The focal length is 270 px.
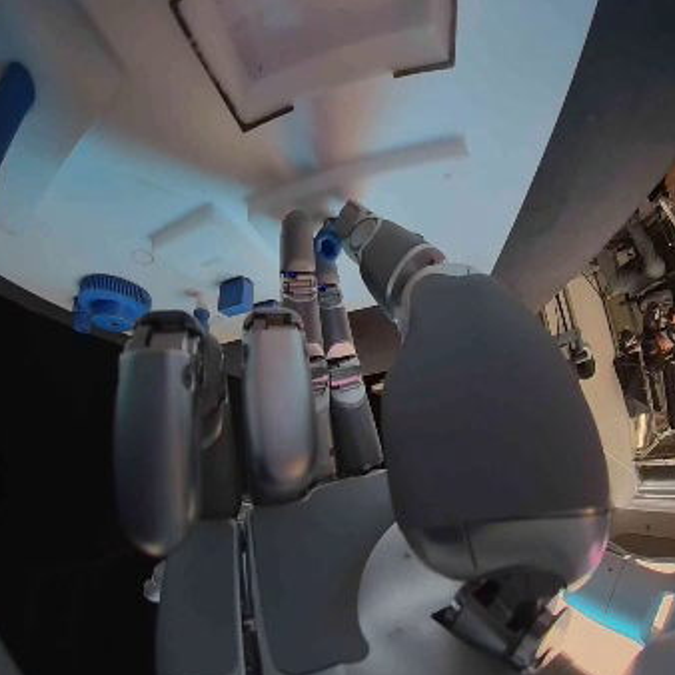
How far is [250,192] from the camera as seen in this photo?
0.404ft

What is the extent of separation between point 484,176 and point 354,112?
0.261 ft

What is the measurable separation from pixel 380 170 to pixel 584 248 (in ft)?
0.847

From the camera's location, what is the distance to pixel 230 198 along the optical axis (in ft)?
0.409

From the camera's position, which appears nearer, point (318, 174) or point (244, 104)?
point (244, 104)

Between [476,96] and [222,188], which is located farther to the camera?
[222,188]

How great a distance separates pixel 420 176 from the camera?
114 mm

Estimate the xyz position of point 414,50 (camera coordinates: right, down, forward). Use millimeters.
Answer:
(19, -64, 55)

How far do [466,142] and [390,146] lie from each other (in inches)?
1.45

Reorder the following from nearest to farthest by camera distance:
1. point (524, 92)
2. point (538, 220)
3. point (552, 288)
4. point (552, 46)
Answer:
point (552, 46) → point (524, 92) → point (538, 220) → point (552, 288)

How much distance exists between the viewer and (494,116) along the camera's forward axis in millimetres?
88

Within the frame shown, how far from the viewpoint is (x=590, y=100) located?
71 millimetres

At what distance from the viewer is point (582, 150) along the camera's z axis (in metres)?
0.098

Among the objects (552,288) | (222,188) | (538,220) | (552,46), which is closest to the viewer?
(552,46)

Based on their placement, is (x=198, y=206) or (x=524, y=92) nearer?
(x=524, y=92)

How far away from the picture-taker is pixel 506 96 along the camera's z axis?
3.09 inches

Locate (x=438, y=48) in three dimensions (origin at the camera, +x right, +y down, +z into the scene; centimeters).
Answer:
(2.5, -6.5, 5.3)

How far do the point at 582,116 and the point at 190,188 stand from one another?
0.665ft

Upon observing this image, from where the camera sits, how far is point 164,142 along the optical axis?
0.091 metres

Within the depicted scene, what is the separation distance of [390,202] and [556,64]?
3.78 inches

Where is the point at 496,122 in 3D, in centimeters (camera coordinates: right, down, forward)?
(6.9, -7.8, 9.0)

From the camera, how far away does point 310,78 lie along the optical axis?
6.5 cm

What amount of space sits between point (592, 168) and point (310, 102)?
0.181 meters
